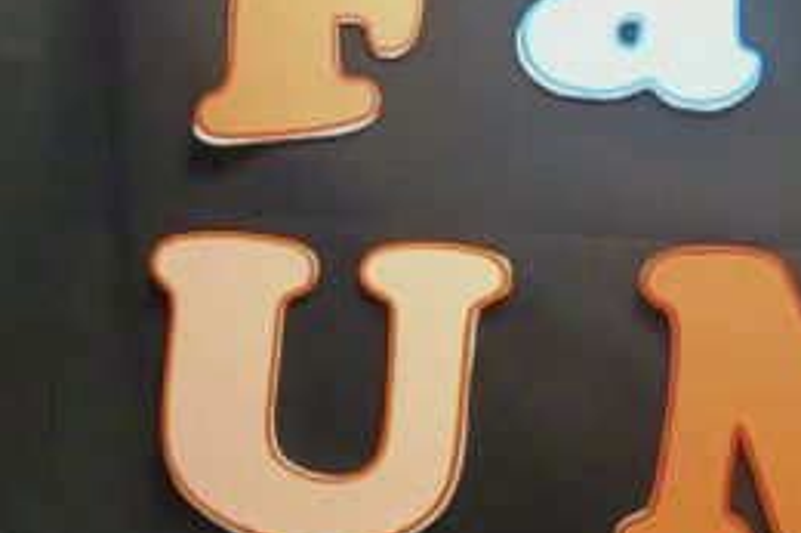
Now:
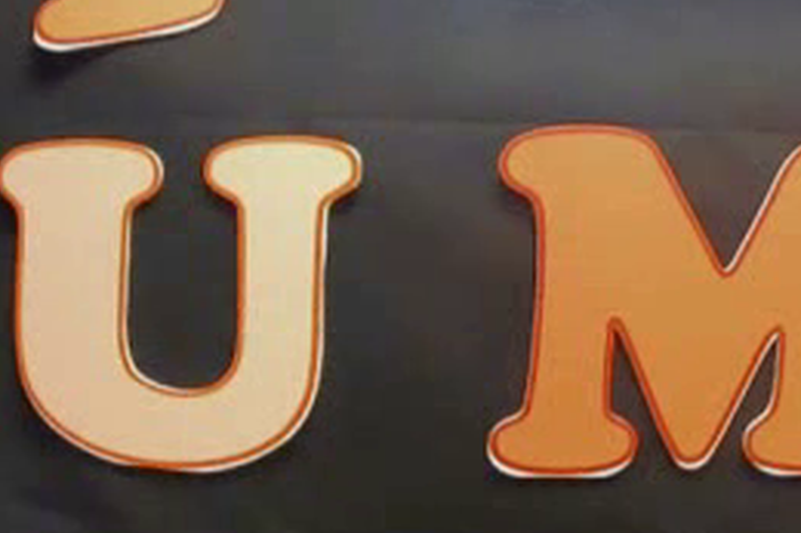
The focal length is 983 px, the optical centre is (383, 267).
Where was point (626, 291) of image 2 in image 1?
[750, 401]
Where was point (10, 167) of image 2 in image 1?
[165, 253]
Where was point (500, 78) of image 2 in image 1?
[640, 195]
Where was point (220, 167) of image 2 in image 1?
[375, 269]
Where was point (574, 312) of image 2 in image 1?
[701, 420]
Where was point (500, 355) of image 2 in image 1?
[630, 457]
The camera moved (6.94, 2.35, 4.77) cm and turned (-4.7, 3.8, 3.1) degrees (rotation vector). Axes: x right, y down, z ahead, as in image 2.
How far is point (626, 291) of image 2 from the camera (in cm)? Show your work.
In image 1: (750, 401)
Lens distortion: too large to triangulate
Depth ~ 75.5 cm
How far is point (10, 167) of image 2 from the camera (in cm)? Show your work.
In image 1: (165, 253)
Lens distortion: too large to triangulate
Depth ~ 84.5 cm
